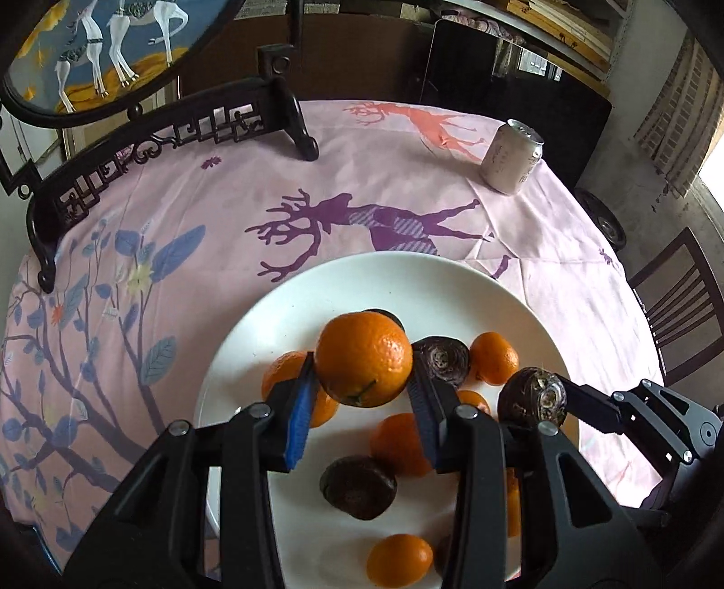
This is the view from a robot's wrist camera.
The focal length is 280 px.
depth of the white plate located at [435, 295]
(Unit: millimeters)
199 mm
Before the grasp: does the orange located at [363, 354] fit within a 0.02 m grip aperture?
No
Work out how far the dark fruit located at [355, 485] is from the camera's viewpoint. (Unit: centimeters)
11.6 cm
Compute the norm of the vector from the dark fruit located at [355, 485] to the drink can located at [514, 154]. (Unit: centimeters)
35.4 cm
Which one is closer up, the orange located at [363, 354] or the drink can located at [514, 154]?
The orange
